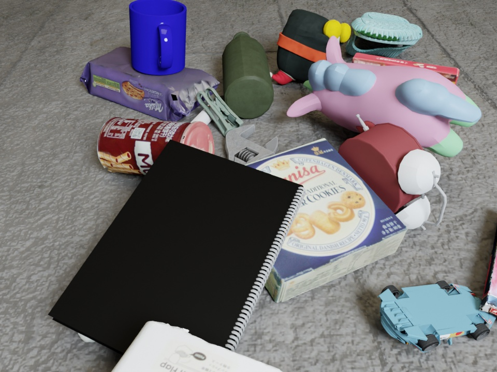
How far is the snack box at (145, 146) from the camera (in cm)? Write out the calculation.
Edges: (97, 144), (214, 150)
True size across the view ≈ 13.8 cm
Size in the image = √((214 − 97)² + (150 − 144)²) = 117 px
Focal length ≈ 480 px
Depth = focal length × true size ÷ size in the image = 480 × 13.8 ÷ 117 = 56.6 cm
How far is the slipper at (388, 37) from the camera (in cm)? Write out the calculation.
Edges: (351, 33), (422, 37)
True size across the view ≈ 12.3 cm
Size in the image = √((422 − 351)² + (37 − 33)²) = 71 px
Depth = focal length × true size ÷ size in the image = 480 × 12.3 ÷ 71 = 83.2 cm
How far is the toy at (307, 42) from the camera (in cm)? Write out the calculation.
Edges: (307, 10), (283, 84)
True size across the view ≈ 12.3 cm
Size in the image = √((307 − 283)² + (84 − 10)²) = 78 px
Depth = focal length × true size ÷ size in the image = 480 × 12.3 ÷ 78 = 75.7 cm
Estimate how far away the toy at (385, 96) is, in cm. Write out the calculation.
Edges: (310, 66), (475, 123)
True size across the view ≈ 20.7 cm
Size in the image = √((475 − 310)² + (123 − 66)²) = 175 px
Depth = focal length × true size ÷ size in the image = 480 × 20.7 ÷ 175 = 56.8 cm
